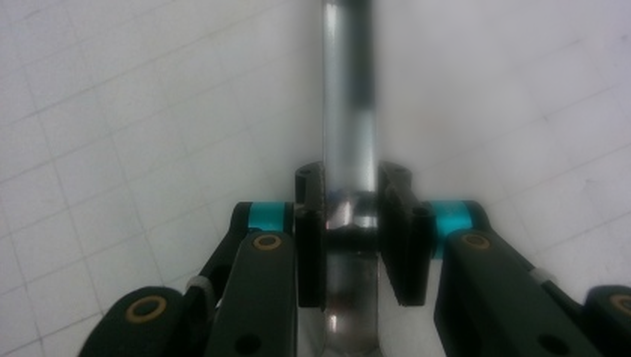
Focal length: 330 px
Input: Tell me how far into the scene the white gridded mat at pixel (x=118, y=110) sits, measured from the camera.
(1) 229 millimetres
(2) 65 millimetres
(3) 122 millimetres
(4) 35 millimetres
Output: 3
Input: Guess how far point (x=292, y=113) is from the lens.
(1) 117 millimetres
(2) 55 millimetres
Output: 1
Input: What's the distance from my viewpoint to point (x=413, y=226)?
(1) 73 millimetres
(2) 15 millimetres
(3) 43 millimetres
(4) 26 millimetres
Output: 1
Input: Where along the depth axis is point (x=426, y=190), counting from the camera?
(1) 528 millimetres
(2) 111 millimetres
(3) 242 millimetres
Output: 2
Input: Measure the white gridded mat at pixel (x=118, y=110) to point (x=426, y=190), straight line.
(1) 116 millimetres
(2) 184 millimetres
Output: 1
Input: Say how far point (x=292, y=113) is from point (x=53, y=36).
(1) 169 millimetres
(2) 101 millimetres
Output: 2
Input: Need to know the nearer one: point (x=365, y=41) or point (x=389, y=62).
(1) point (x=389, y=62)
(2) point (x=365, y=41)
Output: 2
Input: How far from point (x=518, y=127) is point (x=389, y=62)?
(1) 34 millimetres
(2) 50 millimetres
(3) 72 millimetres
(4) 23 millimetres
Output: 2
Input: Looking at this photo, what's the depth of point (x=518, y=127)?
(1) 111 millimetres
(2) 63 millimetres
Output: 1
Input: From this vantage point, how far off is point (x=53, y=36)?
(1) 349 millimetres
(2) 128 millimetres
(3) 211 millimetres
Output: 2
